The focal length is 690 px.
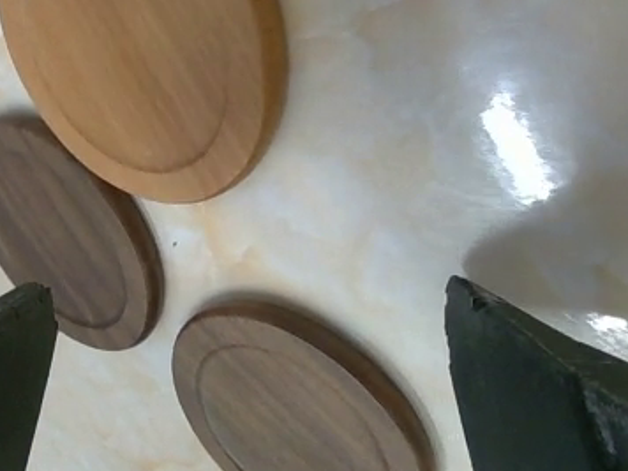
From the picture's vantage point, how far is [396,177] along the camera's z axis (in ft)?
0.492

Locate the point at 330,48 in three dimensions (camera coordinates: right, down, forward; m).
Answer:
(0.003, -0.039, 0.142)

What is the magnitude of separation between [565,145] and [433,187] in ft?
0.093

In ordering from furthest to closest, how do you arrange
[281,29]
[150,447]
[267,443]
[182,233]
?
[150,447] > [267,443] > [182,233] > [281,29]

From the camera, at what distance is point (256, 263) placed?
0.187 metres

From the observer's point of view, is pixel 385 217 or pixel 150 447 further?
pixel 150 447

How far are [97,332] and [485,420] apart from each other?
0.155 m

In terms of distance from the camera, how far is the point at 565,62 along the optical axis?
0.120m

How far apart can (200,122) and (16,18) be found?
2.51 inches

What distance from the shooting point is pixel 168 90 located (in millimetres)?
163

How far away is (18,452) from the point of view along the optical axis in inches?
4.85

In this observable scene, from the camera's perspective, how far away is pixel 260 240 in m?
0.182

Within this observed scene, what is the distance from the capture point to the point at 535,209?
13.7 centimetres

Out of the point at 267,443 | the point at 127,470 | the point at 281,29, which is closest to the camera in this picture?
the point at 281,29

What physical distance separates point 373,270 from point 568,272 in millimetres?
44

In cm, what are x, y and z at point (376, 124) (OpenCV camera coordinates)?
(1.3, -2.3, 14.6)

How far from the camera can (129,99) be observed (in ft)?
0.564

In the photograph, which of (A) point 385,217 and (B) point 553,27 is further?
(A) point 385,217

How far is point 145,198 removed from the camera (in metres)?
0.187

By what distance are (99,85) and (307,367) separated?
94 millimetres

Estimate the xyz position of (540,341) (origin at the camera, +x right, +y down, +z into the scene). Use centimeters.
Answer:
(3.4, 1.6, 10.8)

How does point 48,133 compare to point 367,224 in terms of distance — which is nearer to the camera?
point 367,224
